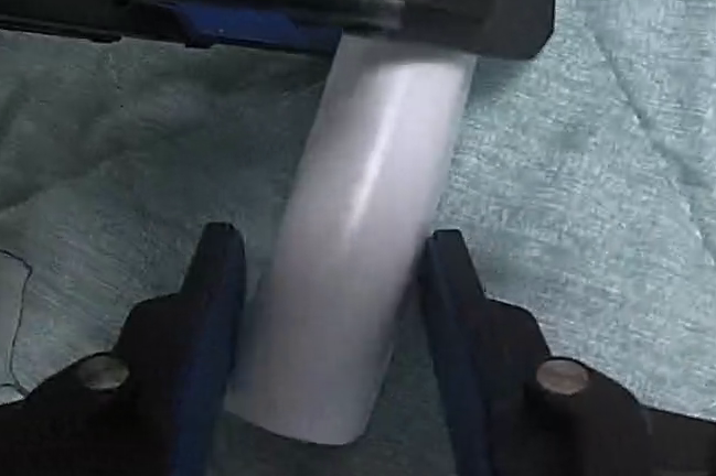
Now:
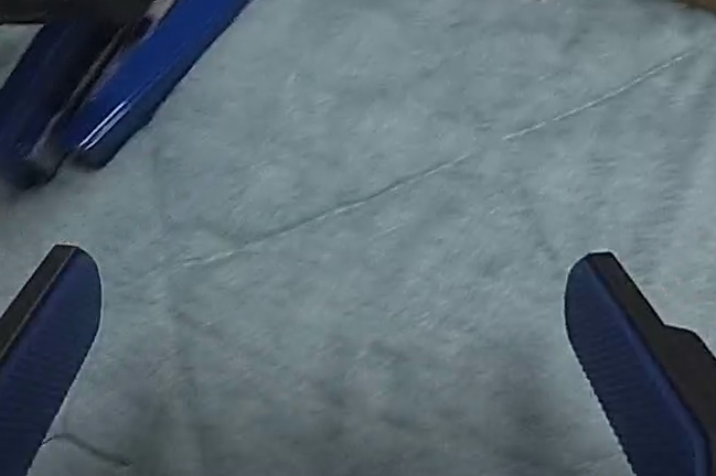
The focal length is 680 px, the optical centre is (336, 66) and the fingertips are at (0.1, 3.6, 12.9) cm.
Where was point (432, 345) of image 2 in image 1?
[504, 248]
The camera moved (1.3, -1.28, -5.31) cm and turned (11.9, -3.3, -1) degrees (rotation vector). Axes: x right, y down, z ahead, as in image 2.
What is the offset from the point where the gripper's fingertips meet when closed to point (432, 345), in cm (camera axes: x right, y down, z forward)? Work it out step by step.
Match in image 1: (504, 248)
Lens distortion: noticeable, but triangulation still works here
With the camera's turn undone = (504, 248) rotated by (-11.9, 3.3, 1) degrees = (558, 419)
Shift in x = 558 - 432 = 126 px
Pixels from centre = 558 - 336 = 222 px
Depth = (focal length * move right - pixels from centre * move ahead) / shift = (680 * 1.3 - 222 * (-5.31)) / 126 = (884 - (-1178.82)) / 126 = 2062.82 / 126 = 16.4 cm
Right of the camera: about 2.5 cm
Down from the camera: about 7.2 cm
From the fingertips = (right, down, depth) - fingertips = (2.5, 7.2, 16.4) - (0.1, 3.6, 12.9) = (2.4, 3.6, 3.5) cm
If I closed now, would that point be between the fingertips? no
